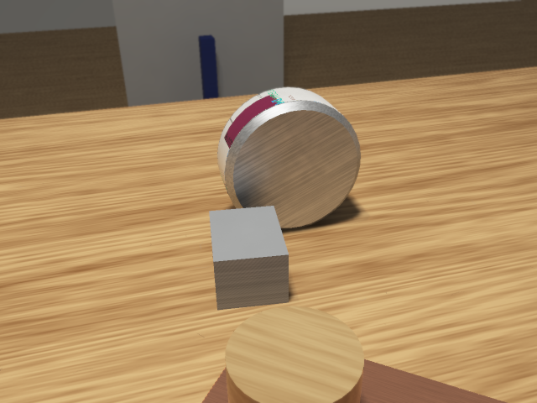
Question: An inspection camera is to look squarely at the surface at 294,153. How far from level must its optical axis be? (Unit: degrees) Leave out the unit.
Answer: 0

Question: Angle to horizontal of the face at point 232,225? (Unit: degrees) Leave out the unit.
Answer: 0

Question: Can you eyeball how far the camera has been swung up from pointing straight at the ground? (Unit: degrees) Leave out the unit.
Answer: 61

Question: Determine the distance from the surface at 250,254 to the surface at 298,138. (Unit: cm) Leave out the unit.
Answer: 8

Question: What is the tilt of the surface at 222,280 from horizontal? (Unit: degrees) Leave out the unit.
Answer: 90

